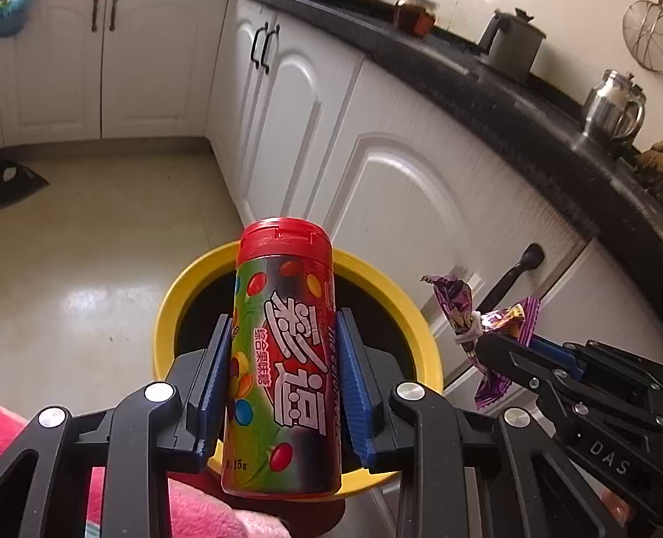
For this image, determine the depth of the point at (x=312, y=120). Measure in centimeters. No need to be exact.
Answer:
Approximately 61 cm
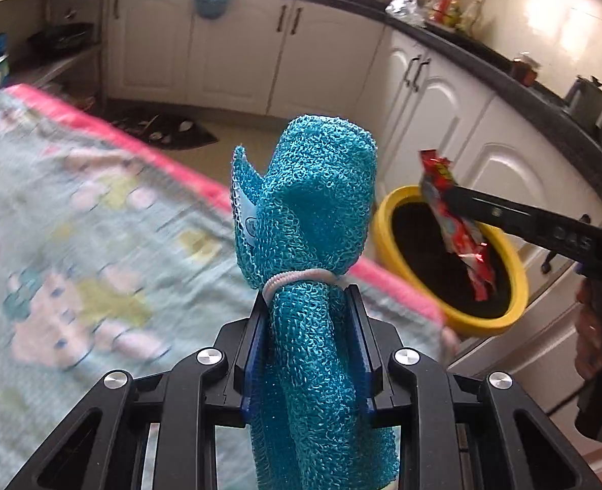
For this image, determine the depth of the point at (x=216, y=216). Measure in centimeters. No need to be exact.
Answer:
Approximately 27 cm
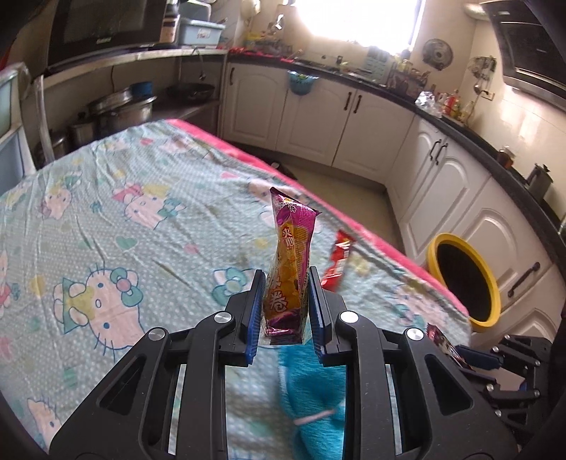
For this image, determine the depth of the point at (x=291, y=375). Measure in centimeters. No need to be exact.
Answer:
Approximately 13 cm
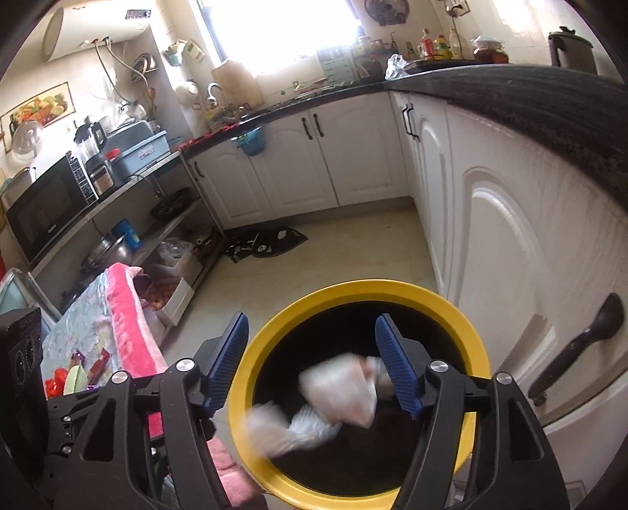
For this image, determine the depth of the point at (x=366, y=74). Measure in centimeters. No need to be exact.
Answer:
Approximately 119 cm
